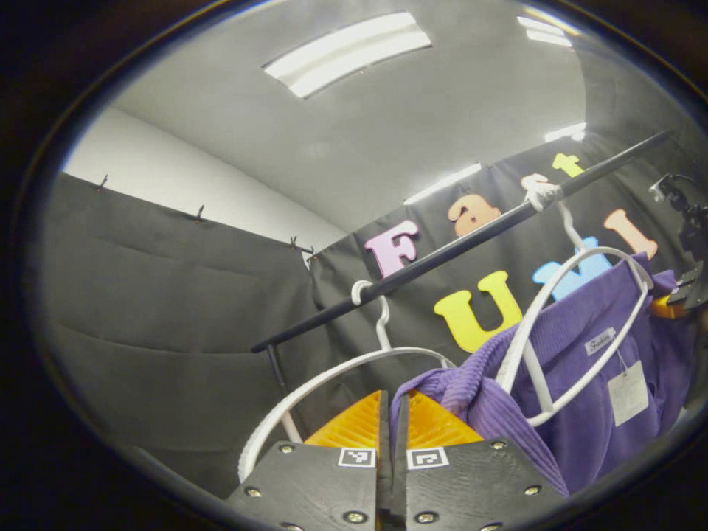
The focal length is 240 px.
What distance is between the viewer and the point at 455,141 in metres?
1.893

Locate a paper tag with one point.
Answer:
(627, 394)

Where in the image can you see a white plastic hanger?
[582,324]

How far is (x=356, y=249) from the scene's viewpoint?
121.9 cm

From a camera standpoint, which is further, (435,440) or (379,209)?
(379,209)

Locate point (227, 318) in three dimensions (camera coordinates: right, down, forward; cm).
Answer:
(-47.0, 21.7, 75.9)

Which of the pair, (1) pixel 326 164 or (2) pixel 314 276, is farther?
(1) pixel 326 164

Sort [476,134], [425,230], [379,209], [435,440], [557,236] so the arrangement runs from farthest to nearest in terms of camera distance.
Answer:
[379,209] > [476,134] > [425,230] > [557,236] > [435,440]

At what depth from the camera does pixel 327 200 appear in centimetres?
244.9

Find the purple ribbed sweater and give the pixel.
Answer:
[585, 433]

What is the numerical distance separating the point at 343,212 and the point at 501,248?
210.3 cm

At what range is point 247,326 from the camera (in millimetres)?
807

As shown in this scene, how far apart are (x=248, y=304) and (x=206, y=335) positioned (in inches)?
10.14

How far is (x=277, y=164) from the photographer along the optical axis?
1.870 m

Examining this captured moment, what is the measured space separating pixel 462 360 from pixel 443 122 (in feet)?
7.124

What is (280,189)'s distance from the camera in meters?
2.142

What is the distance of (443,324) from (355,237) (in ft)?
2.295

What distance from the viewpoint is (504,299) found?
2.280ft

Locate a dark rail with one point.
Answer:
[462,243]

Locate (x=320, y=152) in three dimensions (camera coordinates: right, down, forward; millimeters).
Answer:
(-329, -1135, 1871)

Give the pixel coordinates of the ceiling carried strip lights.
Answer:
(346, 53)

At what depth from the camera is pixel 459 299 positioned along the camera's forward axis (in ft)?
2.596
